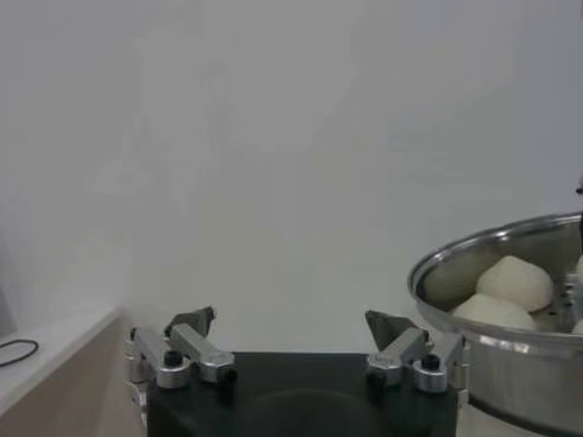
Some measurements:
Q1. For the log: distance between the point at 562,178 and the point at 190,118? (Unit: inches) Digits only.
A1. 24.0

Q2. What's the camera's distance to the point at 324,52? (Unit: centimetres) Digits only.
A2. 63.1

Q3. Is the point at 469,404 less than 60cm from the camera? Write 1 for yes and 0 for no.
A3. 1

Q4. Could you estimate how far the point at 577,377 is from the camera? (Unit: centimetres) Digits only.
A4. 23.4

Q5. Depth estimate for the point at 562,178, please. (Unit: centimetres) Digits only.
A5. 62.6

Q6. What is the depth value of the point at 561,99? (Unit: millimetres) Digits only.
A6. 609

